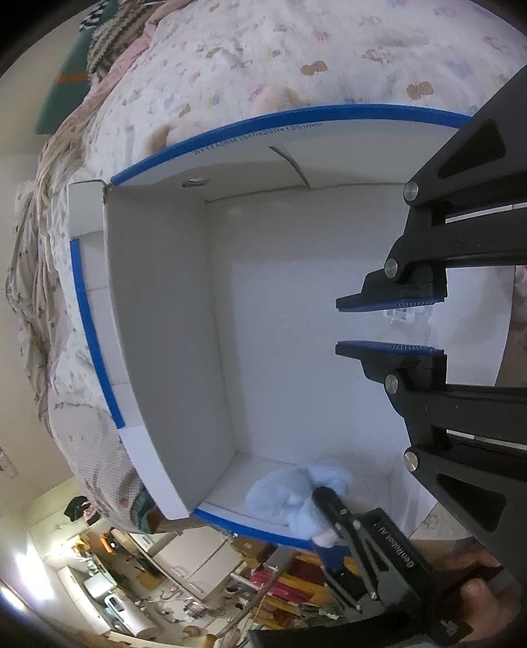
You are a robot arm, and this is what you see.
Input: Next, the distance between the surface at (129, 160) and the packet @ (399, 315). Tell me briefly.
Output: About 0.545 m apart.
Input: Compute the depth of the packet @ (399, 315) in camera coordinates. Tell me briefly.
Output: The depth is 0.187 m.
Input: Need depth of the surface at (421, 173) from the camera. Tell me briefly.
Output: Roughly 0.056 m from the viewpoint.
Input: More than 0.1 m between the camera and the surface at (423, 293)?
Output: no
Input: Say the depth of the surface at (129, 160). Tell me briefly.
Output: About 0.353 m.
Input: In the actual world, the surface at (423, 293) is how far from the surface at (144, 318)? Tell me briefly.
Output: Approximately 0.183 m.
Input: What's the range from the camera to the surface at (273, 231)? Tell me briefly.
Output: Approximately 0.216 m.
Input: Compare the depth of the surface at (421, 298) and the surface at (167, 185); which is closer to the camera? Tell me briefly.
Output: The surface at (421, 298) is closest.
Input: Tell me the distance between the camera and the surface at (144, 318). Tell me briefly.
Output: Looks like 0.172 m.
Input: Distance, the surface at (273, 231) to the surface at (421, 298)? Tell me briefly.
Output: roughly 0.175 m
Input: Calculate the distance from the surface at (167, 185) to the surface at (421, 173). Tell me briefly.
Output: It comes to 0.172 m.
